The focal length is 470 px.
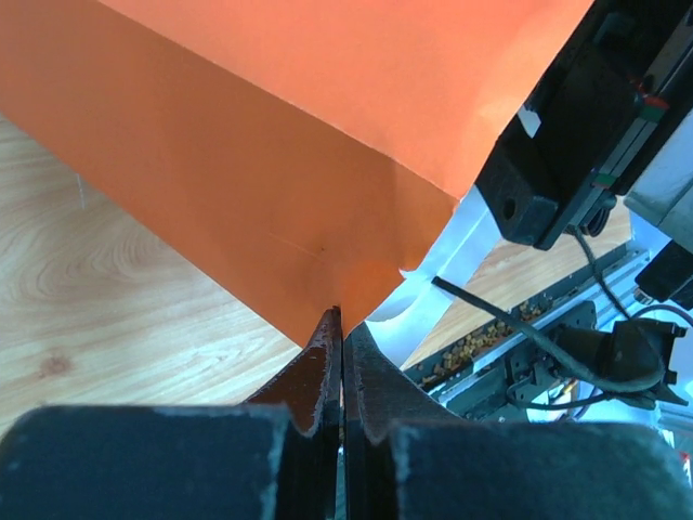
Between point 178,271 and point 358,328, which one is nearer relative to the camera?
point 358,328

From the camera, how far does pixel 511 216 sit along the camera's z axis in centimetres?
16.8

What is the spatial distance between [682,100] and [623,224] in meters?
0.655

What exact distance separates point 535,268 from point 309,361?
0.519 meters

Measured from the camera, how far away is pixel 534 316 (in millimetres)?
571

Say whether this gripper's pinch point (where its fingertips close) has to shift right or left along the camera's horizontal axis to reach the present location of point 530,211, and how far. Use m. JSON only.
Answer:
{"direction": "right", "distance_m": 0.064}

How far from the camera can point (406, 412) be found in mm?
75

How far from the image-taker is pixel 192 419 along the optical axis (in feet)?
0.109

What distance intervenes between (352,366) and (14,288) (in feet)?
0.806

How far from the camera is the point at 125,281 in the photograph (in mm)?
292

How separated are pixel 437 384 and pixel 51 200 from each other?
0.369 meters

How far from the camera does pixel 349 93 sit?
0.094 m

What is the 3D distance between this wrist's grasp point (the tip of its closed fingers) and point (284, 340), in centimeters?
22.1

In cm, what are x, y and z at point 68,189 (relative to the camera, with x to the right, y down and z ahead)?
(-16.3, -4.2, 27.3)

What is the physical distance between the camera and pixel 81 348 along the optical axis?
0.279 m

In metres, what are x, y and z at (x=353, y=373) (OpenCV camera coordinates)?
(0.001, 0.023, 0.094)

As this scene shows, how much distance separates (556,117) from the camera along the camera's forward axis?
6.78 inches

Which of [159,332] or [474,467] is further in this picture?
[159,332]

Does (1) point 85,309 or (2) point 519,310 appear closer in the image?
(1) point 85,309

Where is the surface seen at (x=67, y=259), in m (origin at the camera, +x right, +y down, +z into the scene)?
(-0.164, 0.000, 0.273)

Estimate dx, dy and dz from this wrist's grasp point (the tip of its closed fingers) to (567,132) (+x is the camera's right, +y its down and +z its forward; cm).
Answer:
(7.9, -6.4, 1.5)

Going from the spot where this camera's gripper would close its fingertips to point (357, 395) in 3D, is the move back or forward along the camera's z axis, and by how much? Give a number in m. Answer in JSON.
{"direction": "back", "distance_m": 0.067}

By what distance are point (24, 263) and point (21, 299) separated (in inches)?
0.79

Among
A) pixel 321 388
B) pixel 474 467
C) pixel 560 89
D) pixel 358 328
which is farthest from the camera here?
pixel 560 89

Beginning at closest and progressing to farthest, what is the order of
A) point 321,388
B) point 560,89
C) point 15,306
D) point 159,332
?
point 321,388
point 560,89
point 15,306
point 159,332

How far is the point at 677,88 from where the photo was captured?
5.33 inches

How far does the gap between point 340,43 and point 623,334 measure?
51.8cm
